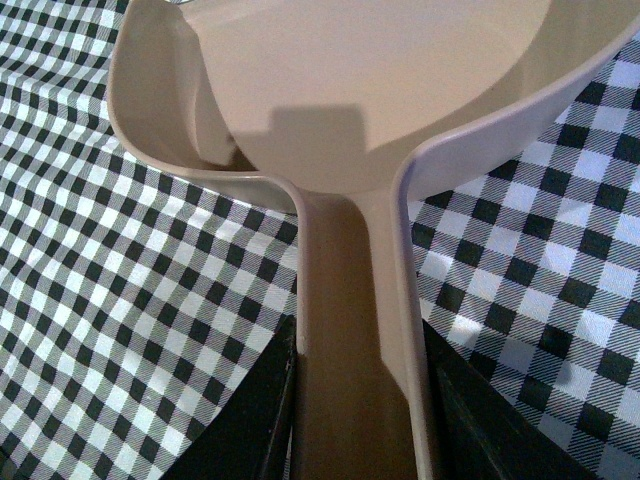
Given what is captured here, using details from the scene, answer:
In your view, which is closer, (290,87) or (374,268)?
(374,268)

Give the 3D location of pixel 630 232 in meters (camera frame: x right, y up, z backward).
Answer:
(0.115, 0.005, -0.146)

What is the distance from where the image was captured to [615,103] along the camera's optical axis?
15.8 cm

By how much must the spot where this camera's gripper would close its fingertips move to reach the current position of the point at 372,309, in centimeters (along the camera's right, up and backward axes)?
(0.5, 0.5, -0.1)

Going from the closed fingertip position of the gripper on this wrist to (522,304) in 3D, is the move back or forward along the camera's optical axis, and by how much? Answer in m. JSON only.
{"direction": "forward", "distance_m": 0.051}

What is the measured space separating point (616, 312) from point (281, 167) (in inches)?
5.84

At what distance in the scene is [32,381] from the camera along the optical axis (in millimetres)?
225

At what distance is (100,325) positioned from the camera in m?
0.21

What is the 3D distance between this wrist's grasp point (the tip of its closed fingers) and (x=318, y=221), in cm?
3.1

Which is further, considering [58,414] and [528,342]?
[58,414]

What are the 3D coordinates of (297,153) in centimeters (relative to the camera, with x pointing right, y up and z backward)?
(-1.0, 4.4, -19.3)

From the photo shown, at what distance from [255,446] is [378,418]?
3.8cm

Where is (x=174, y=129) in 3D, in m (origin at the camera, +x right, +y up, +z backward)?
(-0.076, 0.061, -0.208)

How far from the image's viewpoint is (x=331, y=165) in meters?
0.18

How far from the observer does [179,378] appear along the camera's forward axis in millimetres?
192

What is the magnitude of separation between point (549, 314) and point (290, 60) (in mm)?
171

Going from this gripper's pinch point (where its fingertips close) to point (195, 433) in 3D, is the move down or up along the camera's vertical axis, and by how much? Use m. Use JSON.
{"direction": "down", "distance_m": 0.065}

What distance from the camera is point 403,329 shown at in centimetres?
8.3

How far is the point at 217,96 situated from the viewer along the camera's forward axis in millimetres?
219

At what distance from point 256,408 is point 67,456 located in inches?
7.75

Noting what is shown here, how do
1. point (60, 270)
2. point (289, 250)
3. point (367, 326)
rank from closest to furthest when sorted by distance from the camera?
point (367, 326) < point (289, 250) < point (60, 270)

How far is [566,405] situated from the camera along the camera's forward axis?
142 mm

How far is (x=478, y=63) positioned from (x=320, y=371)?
0.16 m

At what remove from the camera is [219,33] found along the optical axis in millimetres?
228

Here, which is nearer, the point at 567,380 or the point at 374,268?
the point at 374,268

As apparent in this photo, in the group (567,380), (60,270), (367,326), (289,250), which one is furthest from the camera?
(60,270)

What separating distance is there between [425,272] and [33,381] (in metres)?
0.23
